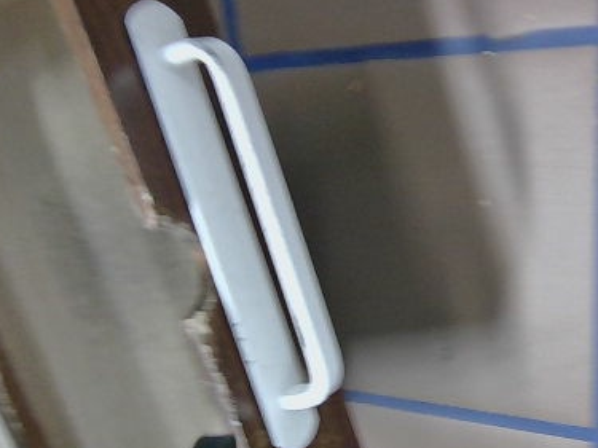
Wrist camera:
the handle at pixel (169, 59) span across: 4.1 centimetres
length estimate for the handle at pixel (169, 59): 19.3 centimetres
